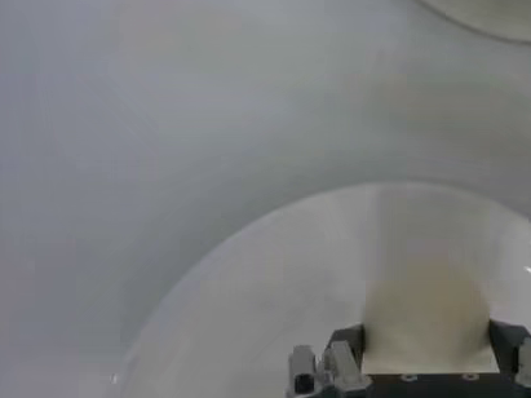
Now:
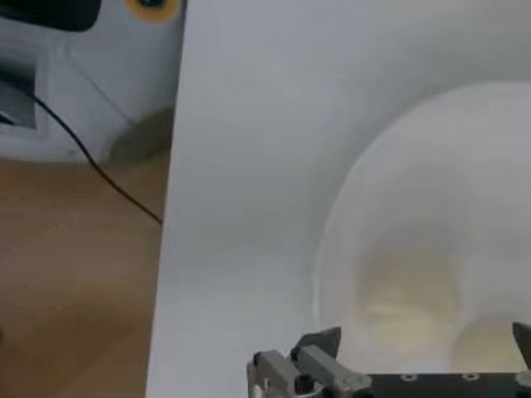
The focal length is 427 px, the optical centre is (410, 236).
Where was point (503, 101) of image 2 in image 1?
[387, 204]
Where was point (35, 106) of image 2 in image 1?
out of view
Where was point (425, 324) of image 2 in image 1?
out of view
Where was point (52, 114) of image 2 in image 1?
out of view
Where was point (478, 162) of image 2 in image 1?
[358, 281]
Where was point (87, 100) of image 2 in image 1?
out of view
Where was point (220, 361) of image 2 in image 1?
out of view
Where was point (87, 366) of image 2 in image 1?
out of view
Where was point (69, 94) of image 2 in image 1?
out of view
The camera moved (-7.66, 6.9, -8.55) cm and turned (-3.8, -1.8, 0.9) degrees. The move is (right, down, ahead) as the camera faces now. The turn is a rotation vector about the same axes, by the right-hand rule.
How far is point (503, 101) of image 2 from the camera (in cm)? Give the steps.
In image 1: (387, 204)
Lens distortion: small
With the camera's turn undone = (387, 204) rotated by (3.8, 1.8, -0.9) degrees = (400, 176)
Parallax in x = 400 − 503 = -103 px
Pixels from centre = 400 − 410 = -10 px
Depth = (focal length × move right − pixels from centre × move ahead) ÷ parallax = (427 × (-7.66) − (-10) × (-8.55)) ÷ (-103) = (-3270.82 − 85.5) ÷ (-103) = -3356.32 ÷ (-103) = 32.6 cm
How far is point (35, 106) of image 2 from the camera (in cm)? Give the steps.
In image 1: out of view, so can't triangulate
Depth by eye ≈ 68.1 cm
